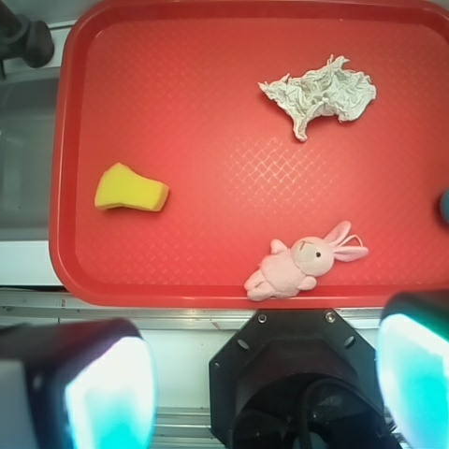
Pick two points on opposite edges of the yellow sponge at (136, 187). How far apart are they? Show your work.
Physical size: about 6.0 cm
Opposite edges: (97, 185), (168, 189)
Size in pixels = sqrt((168 - 97)^2 + (189 - 185)^2) = 71 px
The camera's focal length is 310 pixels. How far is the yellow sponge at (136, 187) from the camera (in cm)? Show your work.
Depth = focal length * physical size / size in pixels = 310 * 6.0 / 71 = 26.2 cm
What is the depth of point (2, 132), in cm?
29.4
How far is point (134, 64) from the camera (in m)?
0.293
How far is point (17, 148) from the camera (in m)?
0.294
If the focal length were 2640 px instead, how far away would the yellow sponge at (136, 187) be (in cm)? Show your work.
Depth = focal length * physical size / size in pixels = 2640 * 6.0 / 71 = 223.1 cm
